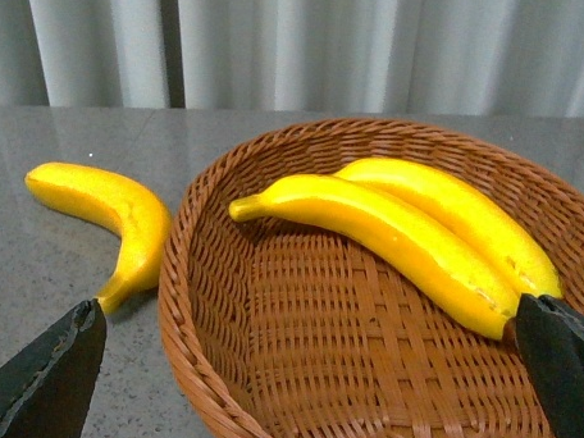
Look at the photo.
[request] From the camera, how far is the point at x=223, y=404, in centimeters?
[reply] That's 19.3 cm.
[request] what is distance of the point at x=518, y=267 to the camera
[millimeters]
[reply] Somewhere near 308 mm.
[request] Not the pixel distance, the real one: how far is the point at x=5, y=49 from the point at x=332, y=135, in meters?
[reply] My estimate is 0.444 m.
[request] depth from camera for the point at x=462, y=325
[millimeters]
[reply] Approximately 314 mm.
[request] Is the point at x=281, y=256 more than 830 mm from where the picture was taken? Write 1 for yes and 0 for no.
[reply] 0
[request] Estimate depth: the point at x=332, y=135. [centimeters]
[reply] The camera is 42.0 cm from the point at x=332, y=135.
